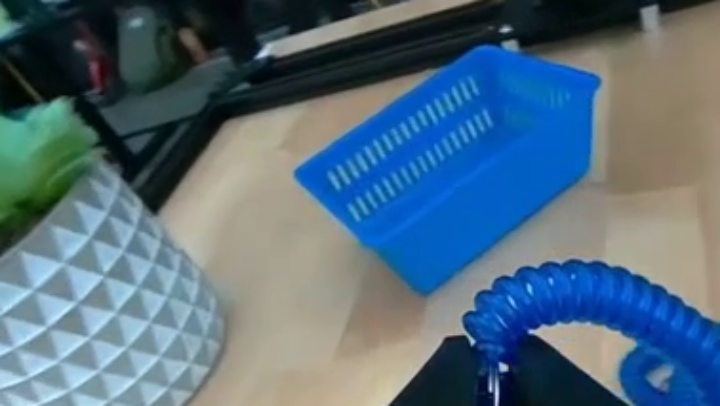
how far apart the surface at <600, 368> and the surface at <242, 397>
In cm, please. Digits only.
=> 19.3
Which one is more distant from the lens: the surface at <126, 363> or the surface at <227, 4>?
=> surface at <227, 4>
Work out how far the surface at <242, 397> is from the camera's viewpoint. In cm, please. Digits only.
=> 34.0
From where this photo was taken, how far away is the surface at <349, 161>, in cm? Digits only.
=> 39.4
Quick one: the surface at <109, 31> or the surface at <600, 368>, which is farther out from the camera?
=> surface at <109, 31>
